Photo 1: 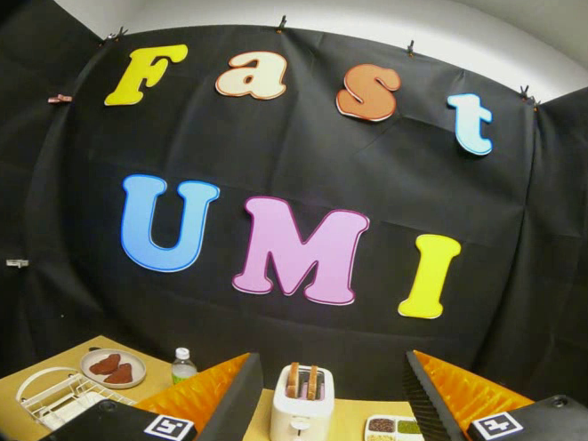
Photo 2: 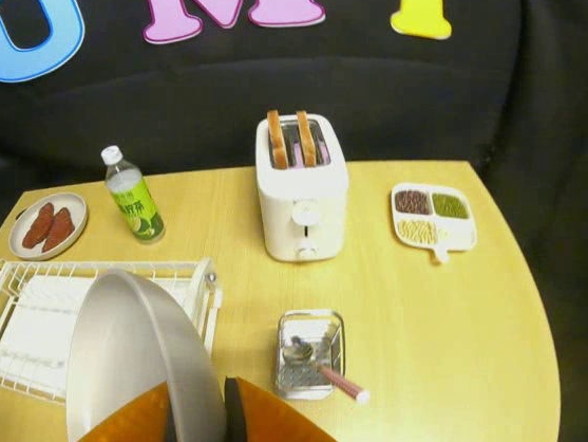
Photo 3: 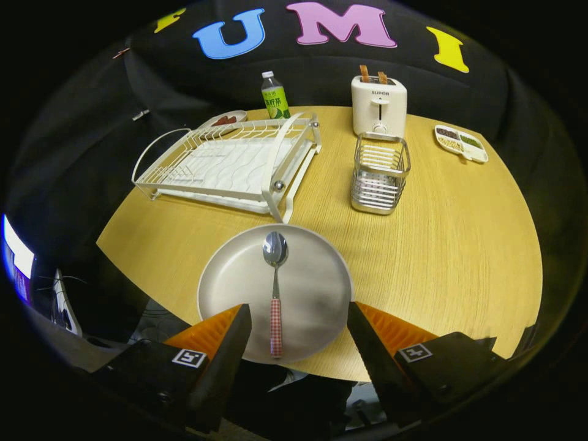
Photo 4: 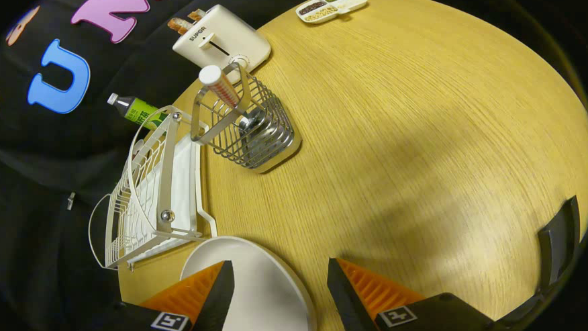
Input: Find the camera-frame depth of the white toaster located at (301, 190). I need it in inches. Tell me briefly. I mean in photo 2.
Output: That's 16.7 inches.
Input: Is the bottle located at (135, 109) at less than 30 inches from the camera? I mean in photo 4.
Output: yep
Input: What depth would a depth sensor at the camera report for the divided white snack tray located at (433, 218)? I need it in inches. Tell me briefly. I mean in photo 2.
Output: About 22.1 inches from the camera.
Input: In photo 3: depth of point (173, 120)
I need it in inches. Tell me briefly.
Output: Roughly 31.8 inches from the viewpoint.
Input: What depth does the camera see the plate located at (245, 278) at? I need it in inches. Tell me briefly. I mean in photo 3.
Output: Maybe 10.1 inches.
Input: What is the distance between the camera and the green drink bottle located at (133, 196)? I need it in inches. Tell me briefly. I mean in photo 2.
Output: About 18.9 inches from the camera.
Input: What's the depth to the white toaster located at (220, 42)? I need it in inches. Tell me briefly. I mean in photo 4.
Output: Depth: 11.4 inches.
